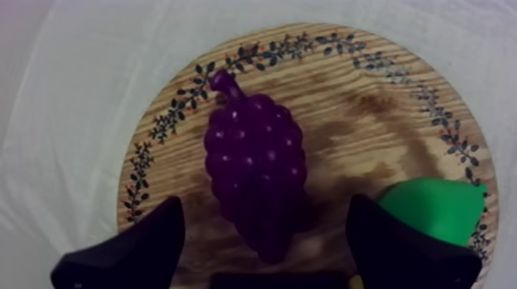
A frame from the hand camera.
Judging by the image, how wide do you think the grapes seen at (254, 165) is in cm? I'd put it at 6.5 cm.
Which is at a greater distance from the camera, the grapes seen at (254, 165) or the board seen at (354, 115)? The board lies farther out.
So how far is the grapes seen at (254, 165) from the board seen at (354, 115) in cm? Just about 9.3 cm.
